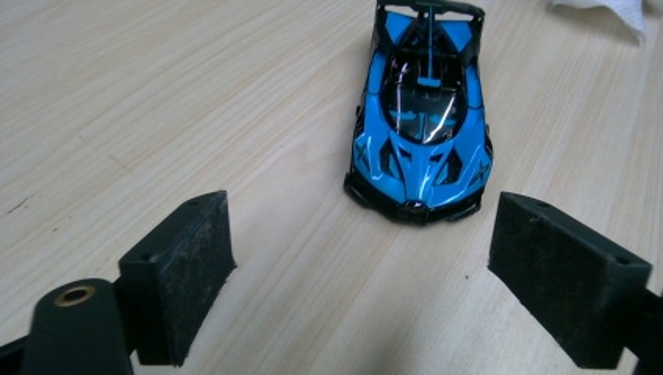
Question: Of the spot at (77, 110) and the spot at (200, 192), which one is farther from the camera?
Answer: the spot at (77, 110)

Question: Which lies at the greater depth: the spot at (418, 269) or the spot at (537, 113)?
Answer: the spot at (537, 113)

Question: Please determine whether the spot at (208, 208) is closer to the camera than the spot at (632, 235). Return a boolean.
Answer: true

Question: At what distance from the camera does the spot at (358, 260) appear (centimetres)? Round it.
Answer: ~15 centimeters

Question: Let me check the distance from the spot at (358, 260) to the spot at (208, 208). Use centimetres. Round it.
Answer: ~9 centimeters

